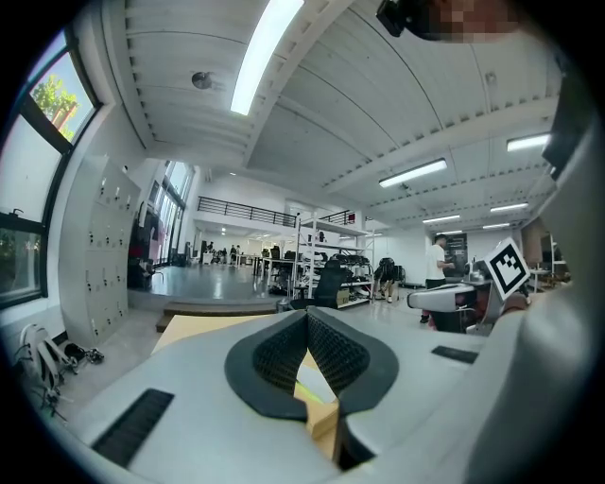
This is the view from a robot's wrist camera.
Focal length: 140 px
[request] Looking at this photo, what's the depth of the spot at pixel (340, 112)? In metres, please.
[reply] 1.33
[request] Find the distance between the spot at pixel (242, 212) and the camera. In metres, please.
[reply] 4.21
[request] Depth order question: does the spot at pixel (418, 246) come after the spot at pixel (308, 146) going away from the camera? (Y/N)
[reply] Y
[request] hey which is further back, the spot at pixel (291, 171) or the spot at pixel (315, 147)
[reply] spot at pixel (291, 171)
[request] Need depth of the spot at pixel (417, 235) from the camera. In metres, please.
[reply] 4.52
